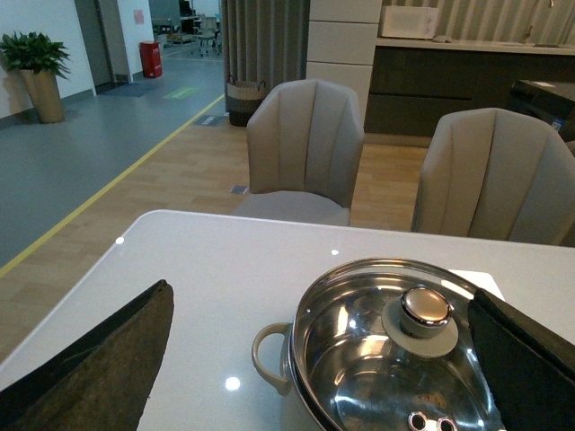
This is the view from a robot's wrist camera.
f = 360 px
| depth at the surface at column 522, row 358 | 0.08 meters |
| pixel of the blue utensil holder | Not visible |
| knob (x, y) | column 424, row 308 |
